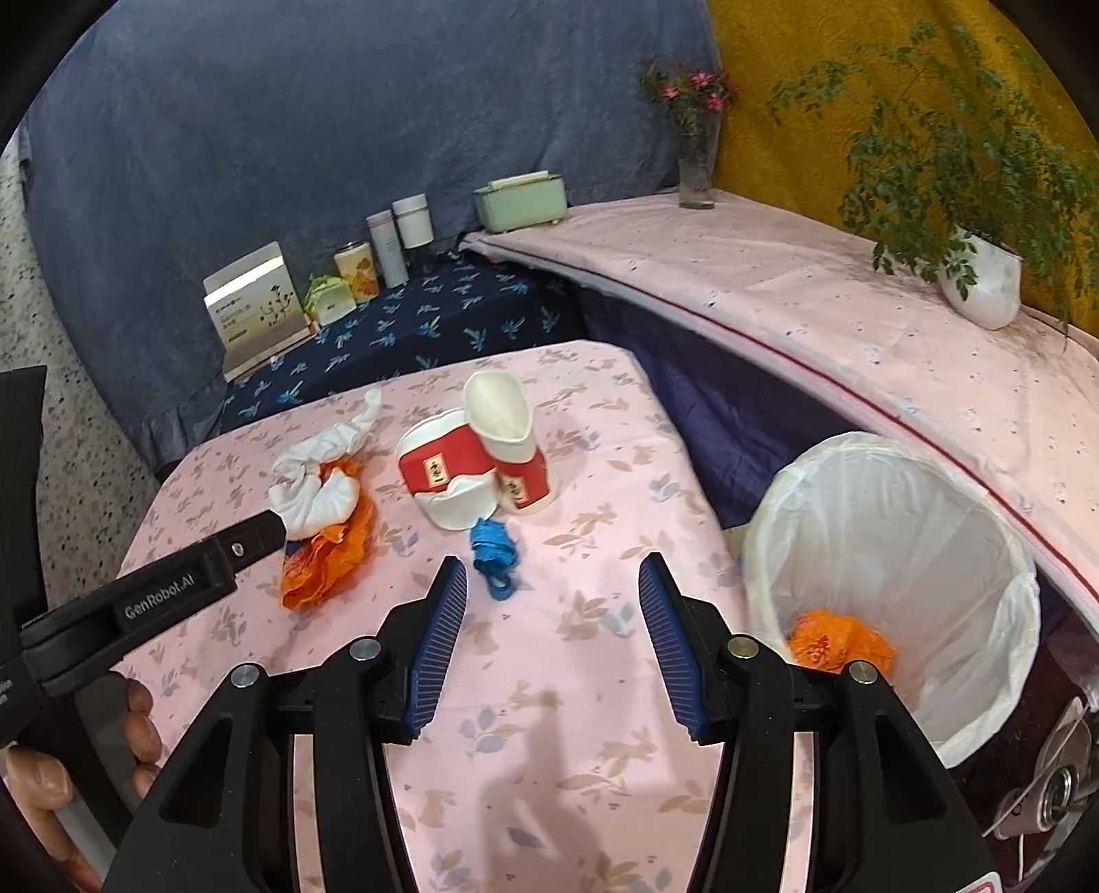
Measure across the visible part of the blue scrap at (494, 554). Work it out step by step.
Physical size ~ 5.3 cm
Endpoints: (489, 518), (502, 600)
Apparent size = sqrt((502 - 489)**2 + (600 - 518)**2) = 83 px
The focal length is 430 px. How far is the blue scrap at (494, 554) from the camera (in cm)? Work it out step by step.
Depth = focal length * physical size / apparent size = 430 * 5.3 / 83 = 27.5 cm
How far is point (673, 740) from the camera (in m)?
0.174
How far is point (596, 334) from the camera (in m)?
0.878
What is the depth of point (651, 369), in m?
0.790
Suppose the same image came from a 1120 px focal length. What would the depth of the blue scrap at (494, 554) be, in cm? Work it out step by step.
Depth = focal length * physical size / apparent size = 1120 * 5.3 / 83 = 71.5 cm
